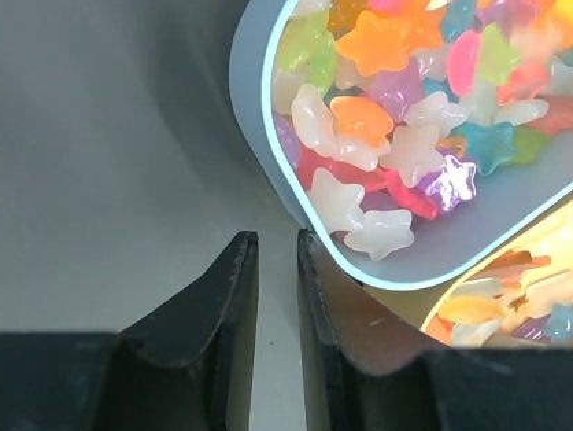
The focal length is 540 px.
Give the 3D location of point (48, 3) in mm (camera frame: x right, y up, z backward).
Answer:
(-64, 57, -139)

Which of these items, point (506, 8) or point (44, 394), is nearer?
point (44, 394)

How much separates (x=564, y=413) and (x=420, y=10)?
14.9cm

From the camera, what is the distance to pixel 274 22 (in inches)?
4.56

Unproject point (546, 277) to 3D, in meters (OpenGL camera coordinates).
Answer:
(0.113, -0.027, -0.237)

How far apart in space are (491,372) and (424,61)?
0.149 metres

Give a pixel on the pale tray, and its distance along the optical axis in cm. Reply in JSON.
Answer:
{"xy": [252, 78], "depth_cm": 12.6}

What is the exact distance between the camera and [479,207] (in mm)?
175

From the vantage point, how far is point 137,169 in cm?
16.3

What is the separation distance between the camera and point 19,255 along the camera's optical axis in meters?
0.159

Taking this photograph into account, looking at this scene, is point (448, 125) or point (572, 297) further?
point (572, 297)

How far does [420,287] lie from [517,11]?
0.325 ft

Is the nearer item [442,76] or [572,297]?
[442,76]

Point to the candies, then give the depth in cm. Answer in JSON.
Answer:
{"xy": [403, 51], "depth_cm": 16.1}

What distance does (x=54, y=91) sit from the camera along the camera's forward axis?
0.147 m

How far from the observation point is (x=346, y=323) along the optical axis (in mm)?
86

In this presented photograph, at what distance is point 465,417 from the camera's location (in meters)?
0.032

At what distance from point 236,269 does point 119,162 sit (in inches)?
2.67

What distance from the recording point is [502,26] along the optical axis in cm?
17.7
